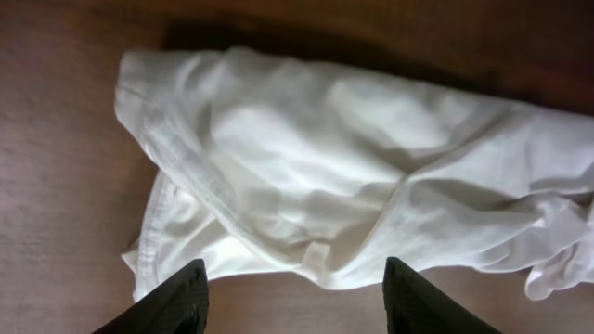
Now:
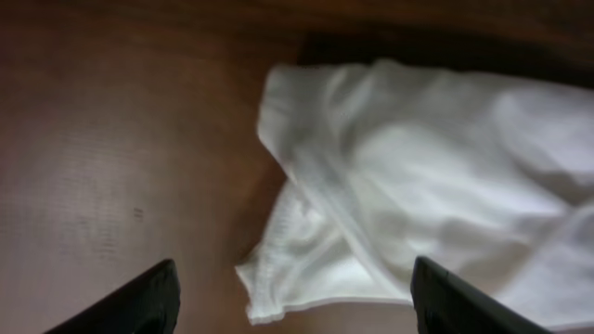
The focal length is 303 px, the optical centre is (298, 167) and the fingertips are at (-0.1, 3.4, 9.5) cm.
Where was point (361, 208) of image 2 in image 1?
[228, 186]
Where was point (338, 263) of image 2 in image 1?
[219, 242]
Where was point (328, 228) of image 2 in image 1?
[203, 208]
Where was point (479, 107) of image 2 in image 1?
[318, 91]
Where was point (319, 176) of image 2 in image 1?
[178, 157]
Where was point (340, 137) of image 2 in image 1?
[195, 118]
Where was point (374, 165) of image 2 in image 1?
[232, 144]
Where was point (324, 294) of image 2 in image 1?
[213, 273]
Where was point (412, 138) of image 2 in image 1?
[263, 119]
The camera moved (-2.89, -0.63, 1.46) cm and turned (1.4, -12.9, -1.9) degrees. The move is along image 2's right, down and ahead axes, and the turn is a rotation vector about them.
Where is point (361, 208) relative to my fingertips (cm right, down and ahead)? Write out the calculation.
Match in image 1: (228, 186)
Lens distortion: small
Corrected for the turn = (228, 186) rotated by (-1.4, 12.9, 1.9) degrees = (297, 192)
Parallax in x = 297 - 361 = -64 px
Pixels from centre = 297 - 298 = -1 px
Depth = (focal length · move right - pixels from centre · move ahead) / parallax = (303 · (-2.89) - (-1) · 1.46) / (-64) = (-875.67 - (-1.46)) / (-64) = -874.21 / (-64) = 13.7 cm
Right of the camera = (x - centre x) · depth / focal length = (361 - 298) · 13.7 / 303 = 2.8 cm
Down from the camera = (y - centre y) · depth / focal length = (208 - 167) · 13.7 / 303 = 1.9 cm
Offset = (right, down, depth) - fingertips = (2.8, 1.9, 13.7) - (-0.1, 3.4, 9.5) = (2.9, -1.5, 4.2) cm
Would closing now pinch that exact spot? no
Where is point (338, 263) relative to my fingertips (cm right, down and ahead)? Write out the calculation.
Match in image 1: (219, 242)
Lens distortion: small
Corrected for the turn = (219, 242) rotated by (-1.4, 12.9, 1.9) degrees = (286, 246)
Parallax in x = 286 - 338 = -52 px
Pixels from centre = 286 - 298 = -12 px
Depth = (focal length · move right - pixels from centre · move ahead) / parallax = (303 · (-2.89) - (-12) · 1.46) / (-52) = (-875.67 - (-17.52)) / (-52) = -858.15 / (-52) = 16.5 cm
Right of the camera = (x - centre x) · depth / focal length = (338 - 298) · 16.5 / 303 = 2.2 cm
Down from the camera = (y - centre y) · depth / focal length = (263 - 167) · 16.5 / 303 = 5.2 cm
Offset = (right, down, depth) - fingertips = (2.2, 5.2, 16.5) - (-0.1, 3.4, 9.5) = (2.3, 1.8, 7.0) cm
Would closing now pinch that exact spot? no
